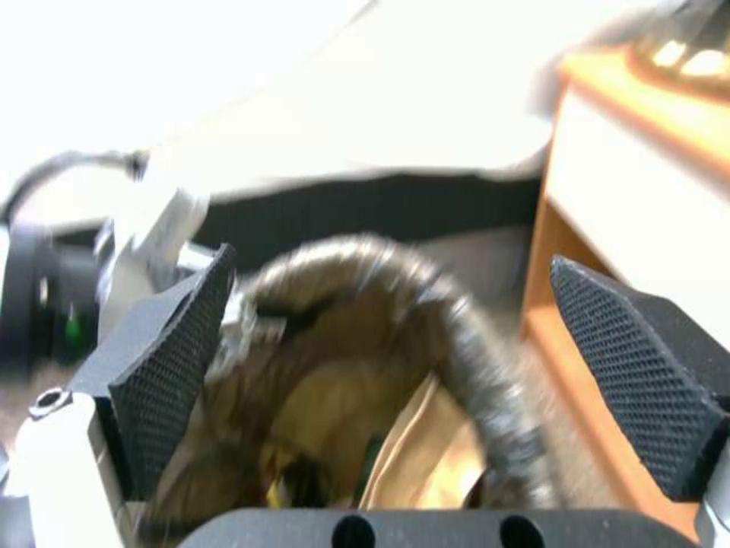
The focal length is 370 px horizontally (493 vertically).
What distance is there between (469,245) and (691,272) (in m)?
0.353

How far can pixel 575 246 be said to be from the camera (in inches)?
24.62

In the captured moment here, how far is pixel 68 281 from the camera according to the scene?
7.98 inches

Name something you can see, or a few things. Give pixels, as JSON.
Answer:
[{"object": "tan paper bag", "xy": [426, 465]}]

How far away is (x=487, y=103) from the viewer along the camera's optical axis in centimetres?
51.9

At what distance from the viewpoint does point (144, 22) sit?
0.410m

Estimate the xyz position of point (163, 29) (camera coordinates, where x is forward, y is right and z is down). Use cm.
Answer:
(41.5, -23.0, -20.8)

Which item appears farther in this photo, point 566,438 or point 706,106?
point 566,438

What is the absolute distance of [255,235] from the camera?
1.934 feet

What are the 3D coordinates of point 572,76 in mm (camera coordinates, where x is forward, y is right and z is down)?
(497, 279, -201)

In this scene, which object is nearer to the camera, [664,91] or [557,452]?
[664,91]

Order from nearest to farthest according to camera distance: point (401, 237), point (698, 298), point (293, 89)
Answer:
point (698, 298) < point (293, 89) < point (401, 237)

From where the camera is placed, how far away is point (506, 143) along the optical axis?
1.791 feet

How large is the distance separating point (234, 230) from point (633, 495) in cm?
64.5

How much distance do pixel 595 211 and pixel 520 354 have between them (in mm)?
286

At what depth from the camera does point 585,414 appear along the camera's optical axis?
0.584 m

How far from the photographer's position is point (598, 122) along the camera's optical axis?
1.529ft

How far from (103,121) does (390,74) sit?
1.189 ft
